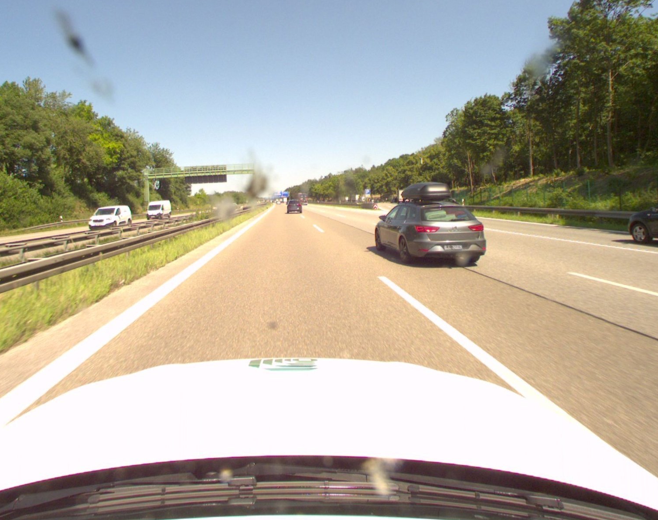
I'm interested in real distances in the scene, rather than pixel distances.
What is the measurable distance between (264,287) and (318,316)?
219 cm

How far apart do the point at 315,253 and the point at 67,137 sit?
51.6 meters

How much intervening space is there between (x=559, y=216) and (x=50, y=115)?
2273 inches

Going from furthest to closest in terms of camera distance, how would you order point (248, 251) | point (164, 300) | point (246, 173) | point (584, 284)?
point (246, 173) → point (248, 251) → point (584, 284) → point (164, 300)

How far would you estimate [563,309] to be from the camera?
639cm

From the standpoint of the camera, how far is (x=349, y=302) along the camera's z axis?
22.2ft

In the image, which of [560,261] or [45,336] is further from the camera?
[560,261]

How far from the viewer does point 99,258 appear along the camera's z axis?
25.7 ft

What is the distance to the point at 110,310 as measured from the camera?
243 inches

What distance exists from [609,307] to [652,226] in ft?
30.1

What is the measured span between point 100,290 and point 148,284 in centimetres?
138

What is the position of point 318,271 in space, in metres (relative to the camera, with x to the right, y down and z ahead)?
(-0.31, 0.23, 9.59)

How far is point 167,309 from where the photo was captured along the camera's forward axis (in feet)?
20.3

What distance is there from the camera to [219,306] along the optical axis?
6.26 meters

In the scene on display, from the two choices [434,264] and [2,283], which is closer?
[2,283]

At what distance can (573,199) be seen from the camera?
97.3ft

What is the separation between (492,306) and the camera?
662cm

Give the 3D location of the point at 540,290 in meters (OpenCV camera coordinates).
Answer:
(3.41, 0.45, 7.65)

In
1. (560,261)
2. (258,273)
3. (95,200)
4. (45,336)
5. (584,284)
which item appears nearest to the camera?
(45,336)

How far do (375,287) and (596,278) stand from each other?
4188 mm

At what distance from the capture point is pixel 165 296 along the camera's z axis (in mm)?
7103

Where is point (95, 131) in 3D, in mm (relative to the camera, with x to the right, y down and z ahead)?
(-35410, -18713, 57825)

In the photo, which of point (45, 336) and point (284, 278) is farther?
point (284, 278)
